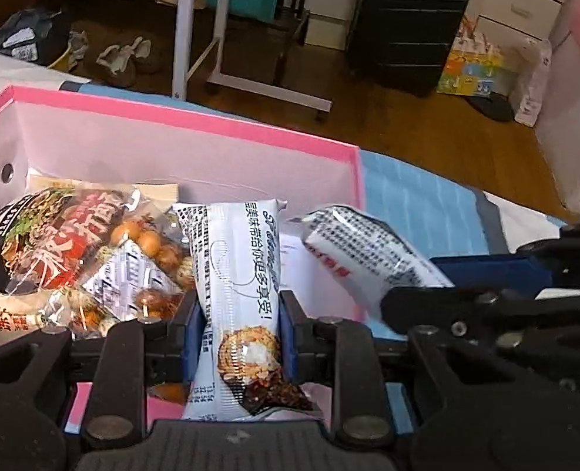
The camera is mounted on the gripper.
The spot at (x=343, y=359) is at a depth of 89 millimeters.
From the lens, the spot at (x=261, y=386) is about 128 millimeters away.
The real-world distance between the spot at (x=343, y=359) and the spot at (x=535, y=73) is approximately 1779 millimeters.
